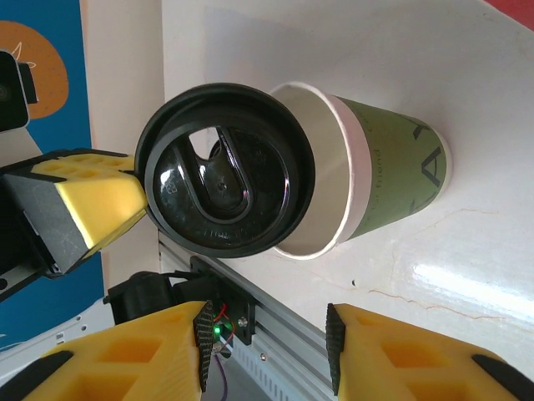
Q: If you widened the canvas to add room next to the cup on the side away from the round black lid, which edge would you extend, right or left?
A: right
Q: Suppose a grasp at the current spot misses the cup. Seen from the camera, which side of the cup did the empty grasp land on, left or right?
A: left
